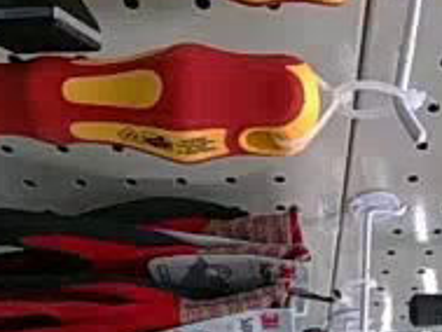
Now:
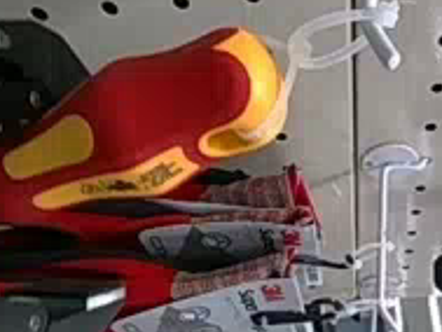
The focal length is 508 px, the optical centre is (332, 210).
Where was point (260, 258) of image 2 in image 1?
[259, 289]
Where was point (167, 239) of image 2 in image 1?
[173, 268]
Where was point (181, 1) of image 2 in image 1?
hidden
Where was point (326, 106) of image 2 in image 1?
[323, 155]
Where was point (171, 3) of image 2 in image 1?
hidden
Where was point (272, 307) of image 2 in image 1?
out of view
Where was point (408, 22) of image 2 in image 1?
hidden
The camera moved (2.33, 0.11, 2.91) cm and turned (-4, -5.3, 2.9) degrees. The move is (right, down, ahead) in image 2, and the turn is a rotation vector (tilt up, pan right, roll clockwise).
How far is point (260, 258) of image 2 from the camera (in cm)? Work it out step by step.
In image 1: (259, 289)
Lens distortion: small
Without the rotation = (259, 289) rotated by (4, 5.3, -2.9) degrees = (310, 255)
Disparity in x = 310 - 260 = 50 px
Pixels from centre = 310 - 332 = -22 px
Depth = (focal length * move right - pixels from centre * move ahead) / disparity = (508 * 2.33 - (-22) * 2.91) / 50 = (1183.64 - (-64.02)) / 50 = 1247.66 / 50 = 25.0 cm
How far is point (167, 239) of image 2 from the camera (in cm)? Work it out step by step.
In image 1: (173, 268)
Lens distortion: small
Without the rotation = (173, 268) rotated by (4, 5.3, -2.9) degrees = (226, 238)
Disparity in x = 226 - 167 = 59 px
Pixels from centre = 226 - 332 = -106 px
Depth = (focal length * move right - pixels from centre * move ahead) / disparity = (508 * 2.33 - (-106) * 2.91) / 59 = (1183.64 - (-308.46)) / 59 = 1492.1 / 59 = 25.3 cm
